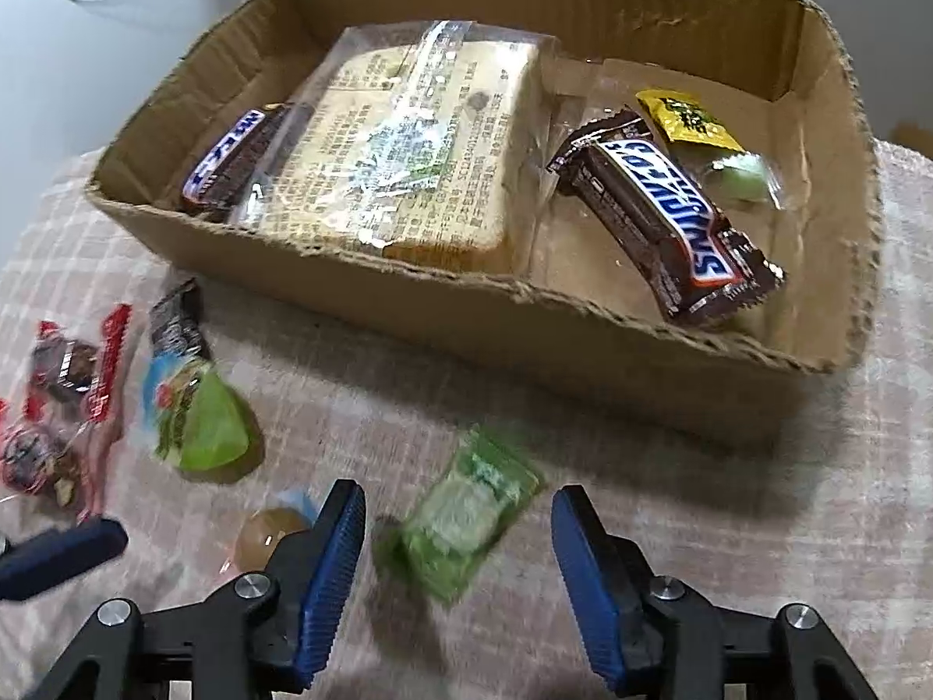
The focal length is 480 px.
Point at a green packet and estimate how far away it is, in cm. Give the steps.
Position in the image: (463, 524)
Edge pixels: (429, 489), (496, 541)
Apparent span = sqrt((496 - 429)^2 + (541 - 489)^2) = 85 px
Actual span: about 2.4 cm
Depth = focal length * actual span / apparent span = 480 * 2.4 / 85 = 13.6 cm
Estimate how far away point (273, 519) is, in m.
0.128
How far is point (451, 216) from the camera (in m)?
0.124
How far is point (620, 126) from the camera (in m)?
0.141
